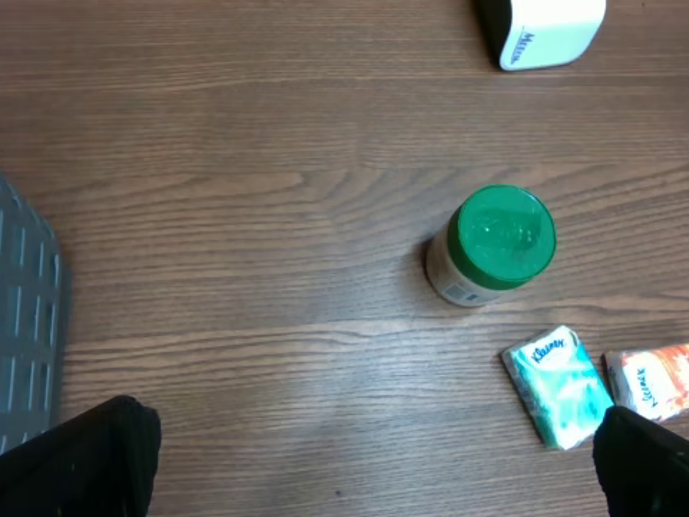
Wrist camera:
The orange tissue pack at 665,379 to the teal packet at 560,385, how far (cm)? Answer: 8.0 centimeters.
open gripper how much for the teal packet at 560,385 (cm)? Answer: 5.6 centimeters.
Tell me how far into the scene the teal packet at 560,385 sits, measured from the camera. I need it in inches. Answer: 12.8 inches.
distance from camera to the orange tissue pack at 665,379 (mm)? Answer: 334 millimeters.
